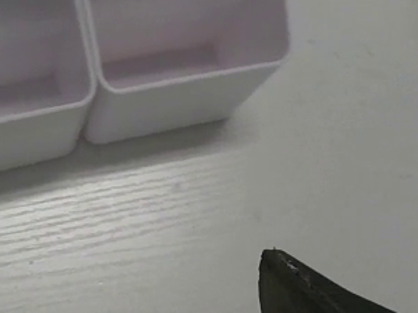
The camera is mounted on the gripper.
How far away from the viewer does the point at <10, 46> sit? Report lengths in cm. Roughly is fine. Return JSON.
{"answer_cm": 24}
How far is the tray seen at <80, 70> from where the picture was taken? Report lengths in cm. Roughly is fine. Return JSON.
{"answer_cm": 24}
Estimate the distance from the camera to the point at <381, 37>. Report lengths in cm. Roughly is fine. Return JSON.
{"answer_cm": 38}
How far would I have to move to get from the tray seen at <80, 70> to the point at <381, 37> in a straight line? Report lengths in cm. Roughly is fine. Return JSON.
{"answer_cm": 22}
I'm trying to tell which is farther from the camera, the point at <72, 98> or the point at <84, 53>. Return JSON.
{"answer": "point at <72, 98>"}
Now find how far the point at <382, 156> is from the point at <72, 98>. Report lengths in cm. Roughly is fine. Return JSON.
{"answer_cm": 19}
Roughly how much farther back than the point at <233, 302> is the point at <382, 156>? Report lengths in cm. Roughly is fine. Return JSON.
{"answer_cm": 6}
